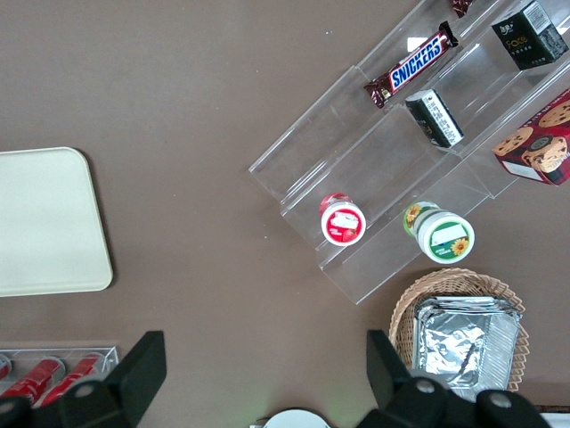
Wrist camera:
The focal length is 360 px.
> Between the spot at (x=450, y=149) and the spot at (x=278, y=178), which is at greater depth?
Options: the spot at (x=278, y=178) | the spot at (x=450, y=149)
the spot at (x=278, y=178)
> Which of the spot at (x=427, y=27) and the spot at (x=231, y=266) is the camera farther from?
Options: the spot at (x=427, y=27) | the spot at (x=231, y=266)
the spot at (x=231, y=266)
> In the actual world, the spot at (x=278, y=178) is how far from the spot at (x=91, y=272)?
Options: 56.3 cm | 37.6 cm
37.6 cm
